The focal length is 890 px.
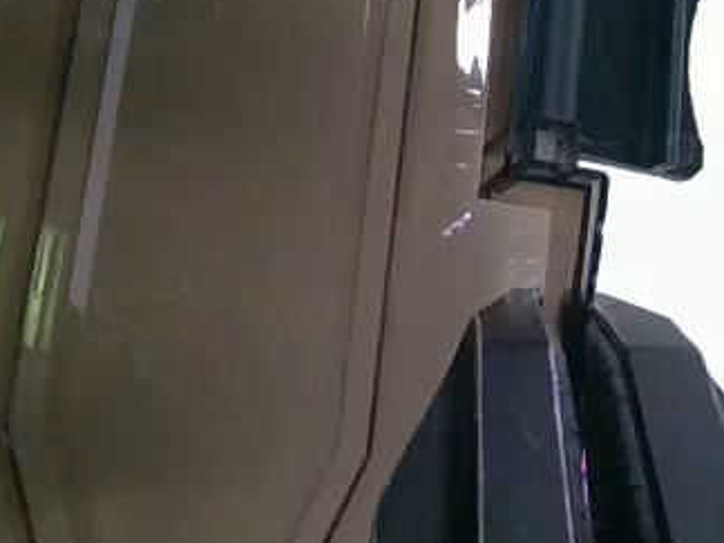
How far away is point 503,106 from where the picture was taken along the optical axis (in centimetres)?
9.5

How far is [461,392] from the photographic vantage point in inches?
3.08

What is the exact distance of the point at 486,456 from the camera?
0.067 meters

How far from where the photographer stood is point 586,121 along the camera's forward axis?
3.68 inches

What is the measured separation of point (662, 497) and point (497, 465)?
0.012 metres

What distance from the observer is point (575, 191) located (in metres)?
0.092

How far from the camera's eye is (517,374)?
7.7 centimetres

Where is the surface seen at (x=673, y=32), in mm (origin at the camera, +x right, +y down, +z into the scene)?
(35, -27, 97)

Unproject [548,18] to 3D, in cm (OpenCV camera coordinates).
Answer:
(2.0, -2.7, 9.4)

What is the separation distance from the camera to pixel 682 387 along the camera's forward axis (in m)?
0.072

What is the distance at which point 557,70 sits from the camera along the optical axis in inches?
3.64

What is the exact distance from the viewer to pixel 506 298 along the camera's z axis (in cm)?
9.7

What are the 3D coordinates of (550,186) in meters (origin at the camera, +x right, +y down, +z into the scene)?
(0.020, -0.009, 0.092)
